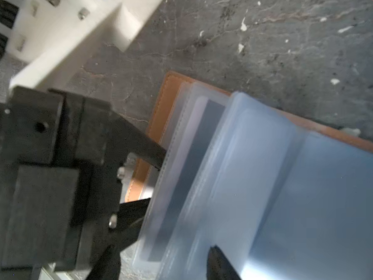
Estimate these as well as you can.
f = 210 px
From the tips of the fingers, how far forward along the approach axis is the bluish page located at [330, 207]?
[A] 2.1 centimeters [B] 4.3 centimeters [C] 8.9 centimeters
A
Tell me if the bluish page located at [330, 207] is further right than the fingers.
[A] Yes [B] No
A
